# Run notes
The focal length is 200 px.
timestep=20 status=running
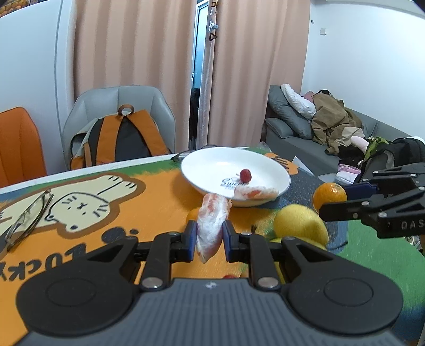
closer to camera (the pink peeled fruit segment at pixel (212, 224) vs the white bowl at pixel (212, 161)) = pink peeled fruit segment
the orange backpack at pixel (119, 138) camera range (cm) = 62.9
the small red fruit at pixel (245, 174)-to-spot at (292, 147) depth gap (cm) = 143.0
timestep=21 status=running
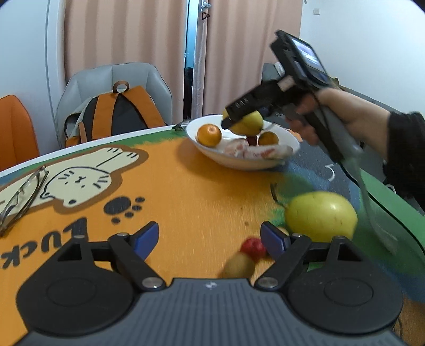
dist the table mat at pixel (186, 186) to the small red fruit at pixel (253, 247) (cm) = 13.3
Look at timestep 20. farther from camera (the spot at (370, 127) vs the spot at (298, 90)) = spot at (298, 90)
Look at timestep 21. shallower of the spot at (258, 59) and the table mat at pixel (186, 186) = table mat at pixel (186, 186)
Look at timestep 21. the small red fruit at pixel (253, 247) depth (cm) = 16.5
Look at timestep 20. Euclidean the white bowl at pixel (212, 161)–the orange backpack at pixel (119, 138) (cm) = 39.6
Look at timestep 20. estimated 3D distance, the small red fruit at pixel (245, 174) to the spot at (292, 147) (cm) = 163.7
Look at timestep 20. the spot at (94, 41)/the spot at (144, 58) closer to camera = spot at (94, 41)
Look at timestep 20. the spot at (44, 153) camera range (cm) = 71.2
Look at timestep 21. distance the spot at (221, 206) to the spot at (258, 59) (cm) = 201.1
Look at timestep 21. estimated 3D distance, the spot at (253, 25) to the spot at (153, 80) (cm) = 146.9
